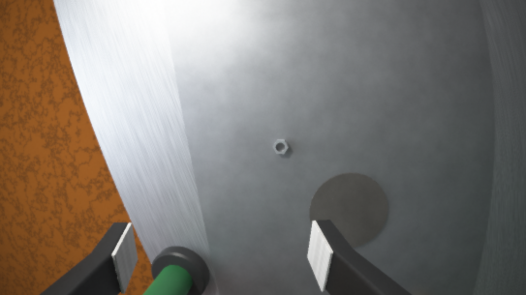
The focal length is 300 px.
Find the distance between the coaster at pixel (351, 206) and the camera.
Approximately 35.1 cm.
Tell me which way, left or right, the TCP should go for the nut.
The answer is right.
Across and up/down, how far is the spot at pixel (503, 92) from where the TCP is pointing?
Just 35.6 cm right and 9.1 cm up.
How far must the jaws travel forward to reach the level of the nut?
21.9 cm.
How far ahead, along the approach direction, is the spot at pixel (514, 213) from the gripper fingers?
Roughly 12.6 cm.
